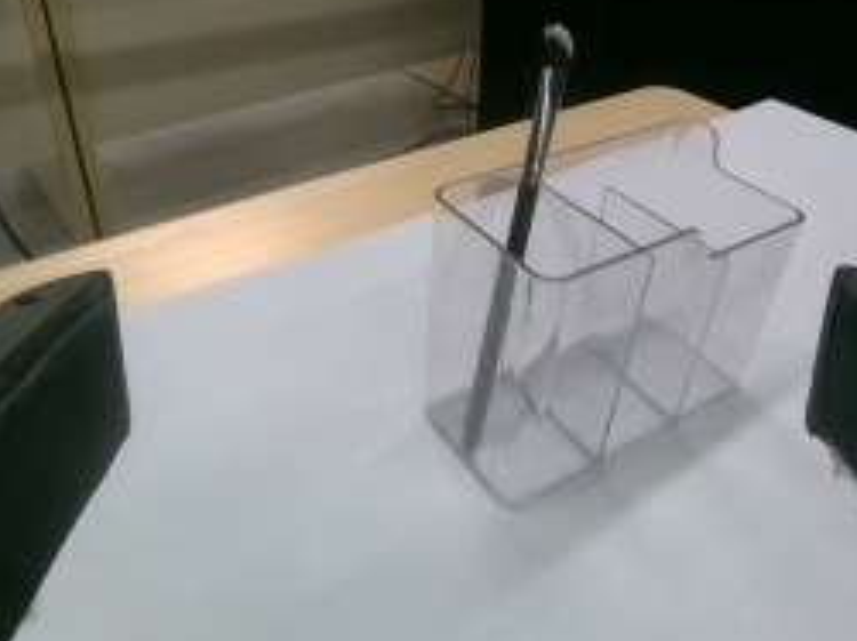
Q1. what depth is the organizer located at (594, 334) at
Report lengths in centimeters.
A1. 22.7 centimeters

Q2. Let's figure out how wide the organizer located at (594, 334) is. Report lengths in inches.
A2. 5.7 inches

